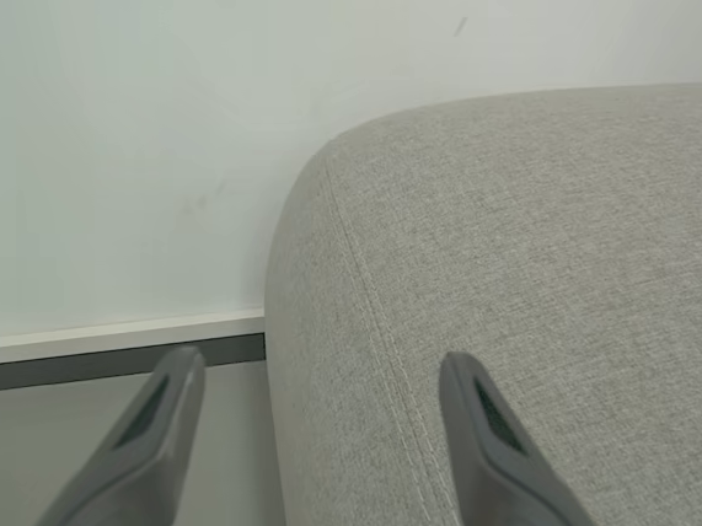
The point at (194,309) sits 0.619 m from the camera.
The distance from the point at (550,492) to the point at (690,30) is 0.600 m.
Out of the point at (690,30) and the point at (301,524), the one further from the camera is the point at (690,30).
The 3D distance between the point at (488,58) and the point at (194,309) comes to 0.367 m.
